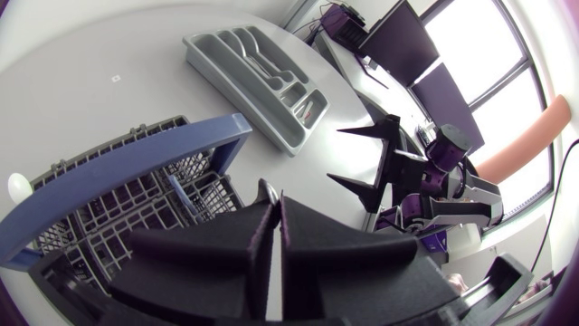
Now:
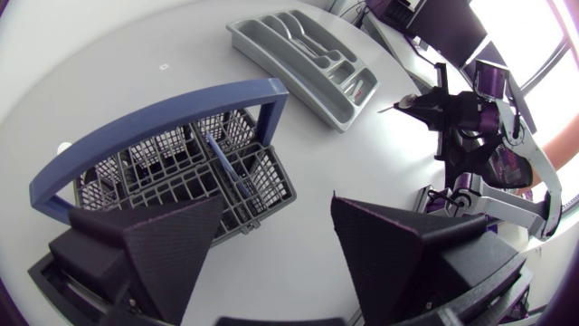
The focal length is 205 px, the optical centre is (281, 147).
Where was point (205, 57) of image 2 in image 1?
[158, 71]
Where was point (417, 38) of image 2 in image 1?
[367, 58]
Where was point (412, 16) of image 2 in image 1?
[366, 37]
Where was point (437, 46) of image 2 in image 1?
[387, 66]
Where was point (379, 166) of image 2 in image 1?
[328, 187]
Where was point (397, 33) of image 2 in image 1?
[348, 52]
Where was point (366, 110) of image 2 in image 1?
[315, 132]
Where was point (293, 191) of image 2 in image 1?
hidden
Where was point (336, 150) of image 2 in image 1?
[287, 174]
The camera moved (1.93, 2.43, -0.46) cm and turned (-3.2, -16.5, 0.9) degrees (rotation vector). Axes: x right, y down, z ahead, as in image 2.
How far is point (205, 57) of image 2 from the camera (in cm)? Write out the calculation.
Match in image 1: (158, 71)
Lens distortion: too large to triangulate
Depth ≈ 41.1 cm
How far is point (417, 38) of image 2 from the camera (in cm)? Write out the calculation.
Match in image 1: (367, 58)
Lens distortion: too large to triangulate
Depth ≈ 112.2 cm
